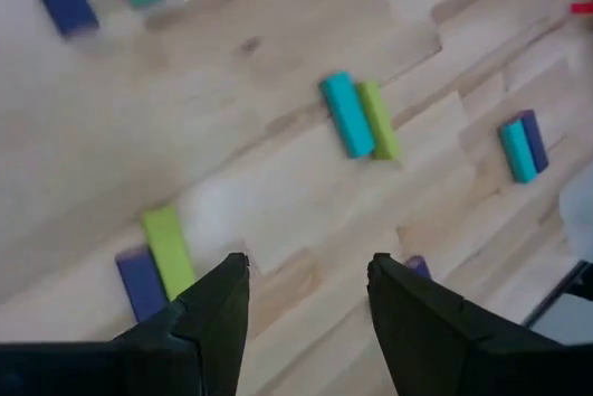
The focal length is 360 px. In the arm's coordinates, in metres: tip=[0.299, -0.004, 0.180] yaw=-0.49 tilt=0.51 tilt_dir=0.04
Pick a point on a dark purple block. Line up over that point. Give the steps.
Dark purple block: at (527, 118)
Where the gripper would land: (184, 207)
Offset right in the image ≈ 0.394 m
Offset up in the image ≈ 0.086 m
Image right, in the arm's axes = (cos(yaw), sin(yaw)) = (cos(-0.49), sin(-0.49)) = (0.882, -0.471)
Image up, in the arm's axes = (-sin(yaw), cos(yaw)) = (0.471, 0.882)
Move = offset right · image right + offset up · image up = 0.394 · (0.882, -0.471) + 0.086 · (0.471, 0.882) = (0.388, -0.110) m
Goal = tip + move = (0.299, -0.004) + (0.388, -0.110) = (0.687, -0.114) m
Length of the move = √(0.388² + (-0.110)²) = 0.403 m
Lined up before the move (within 0.02 m)? 0.403 ≥ 0.02, so no
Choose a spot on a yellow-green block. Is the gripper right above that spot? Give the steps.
Yellow-green block: at (160, 222)
Where the gripper would land: (184, 207)
Offset right in the image ≈ -0.020 m
Offset up in the image ≈ -0.009 m
Image right, in the arm's axes = (cos(yaw), sin(yaw)) = (cos(-0.49), sin(-0.49)) = (0.882, -0.471)
Image up, in the arm's axes = (-sin(yaw), cos(yaw)) = (0.471, 0.882)
Move = offset right · image right + offset up · image up = -0.020 · (0.882, -0.471) + (-0.009) · (0.471, 0.882) = (-0.022, 0.001) m
Goal = tip + move = (0.299, -0.004) + (-0.022, 0.001) = (0.277, -0.003) m
Length of the move = √((-0.022)² + 0.001²) = 0.022 m
Lined up (within 0.02 m)? 0.022 ≥ 0.02, so no
